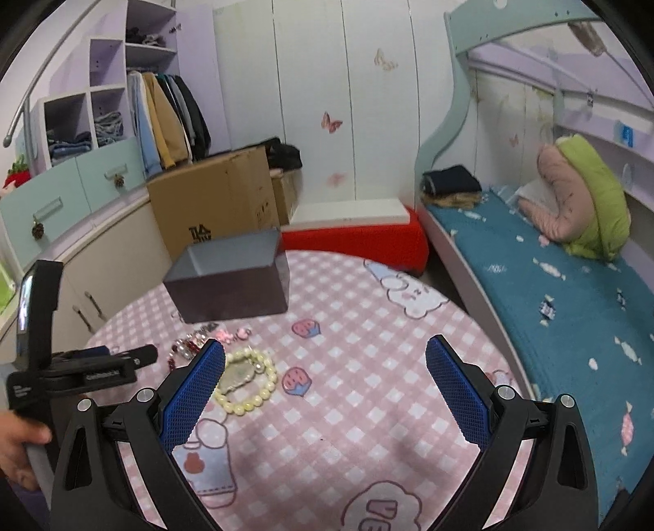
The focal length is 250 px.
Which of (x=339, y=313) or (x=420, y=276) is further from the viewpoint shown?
(x=420, y=276)

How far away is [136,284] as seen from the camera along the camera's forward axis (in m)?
0.802

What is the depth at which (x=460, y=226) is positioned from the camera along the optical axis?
1.041 meters

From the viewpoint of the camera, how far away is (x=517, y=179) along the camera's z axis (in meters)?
1.293

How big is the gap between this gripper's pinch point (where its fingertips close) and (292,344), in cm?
13.4

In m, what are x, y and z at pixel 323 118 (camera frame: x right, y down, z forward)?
(0.008, -0.896, 1.276)

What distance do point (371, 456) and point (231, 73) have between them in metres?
1.745

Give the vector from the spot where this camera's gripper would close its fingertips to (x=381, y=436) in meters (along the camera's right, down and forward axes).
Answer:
(0.044, 0.090, 0.032)

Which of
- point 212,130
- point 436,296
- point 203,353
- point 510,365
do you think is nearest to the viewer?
point 203,353

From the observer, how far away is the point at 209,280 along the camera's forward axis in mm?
258

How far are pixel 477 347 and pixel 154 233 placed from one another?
1.147 m

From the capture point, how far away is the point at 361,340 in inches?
9.76

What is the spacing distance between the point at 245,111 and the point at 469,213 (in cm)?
140.5

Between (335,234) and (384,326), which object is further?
(335,234)

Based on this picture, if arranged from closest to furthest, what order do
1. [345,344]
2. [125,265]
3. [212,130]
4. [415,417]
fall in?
[415,417] < [345,344] < [125,265] < [212,130]

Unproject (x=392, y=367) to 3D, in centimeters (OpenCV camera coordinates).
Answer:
(6.4, 8.7, 21.6)

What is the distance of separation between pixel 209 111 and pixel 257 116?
301 millimetres

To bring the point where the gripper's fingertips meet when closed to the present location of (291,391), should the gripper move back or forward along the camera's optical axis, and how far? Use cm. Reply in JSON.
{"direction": "forward", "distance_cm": 7.7}

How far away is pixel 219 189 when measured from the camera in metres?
0.806

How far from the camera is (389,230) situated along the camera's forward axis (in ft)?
4.132

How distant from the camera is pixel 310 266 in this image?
14.58 inches

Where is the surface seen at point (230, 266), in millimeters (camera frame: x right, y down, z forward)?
(-136, -9, 358)

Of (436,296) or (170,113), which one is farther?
(170,113)

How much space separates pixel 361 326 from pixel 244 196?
73.9 centimetres

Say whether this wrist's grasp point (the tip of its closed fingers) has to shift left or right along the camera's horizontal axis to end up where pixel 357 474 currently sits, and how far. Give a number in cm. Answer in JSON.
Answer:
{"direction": "right", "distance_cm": 2.4}

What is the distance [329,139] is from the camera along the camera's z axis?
1.349m

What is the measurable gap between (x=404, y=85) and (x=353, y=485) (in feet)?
5.356
